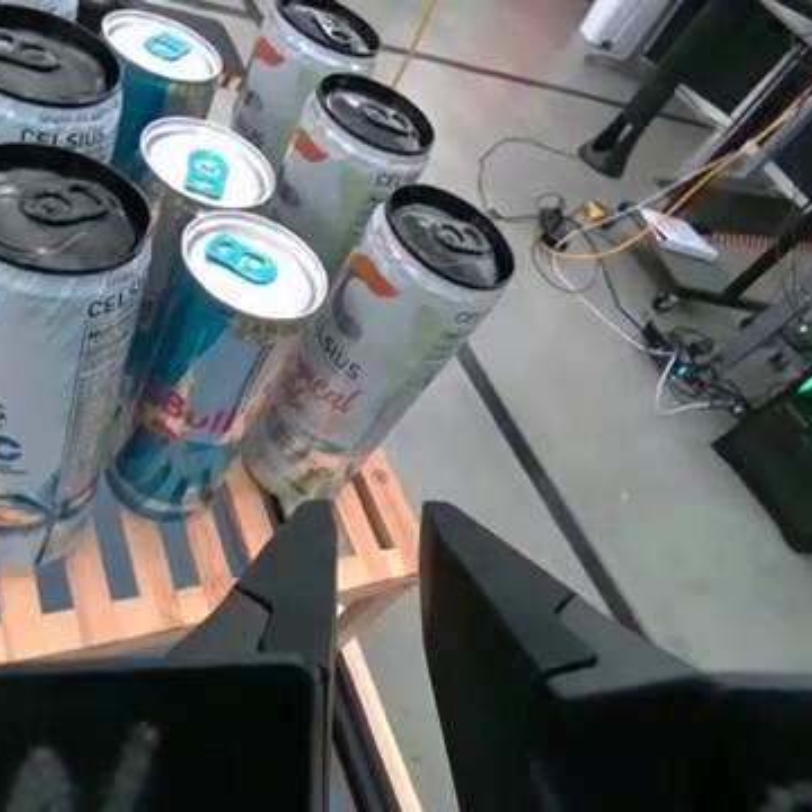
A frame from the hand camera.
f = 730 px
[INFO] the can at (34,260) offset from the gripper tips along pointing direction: 8.5 cm
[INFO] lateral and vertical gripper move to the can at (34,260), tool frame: left by 8.3 cm and up by 2.7 cm
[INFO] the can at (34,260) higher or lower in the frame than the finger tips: higher
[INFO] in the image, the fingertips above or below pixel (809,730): above
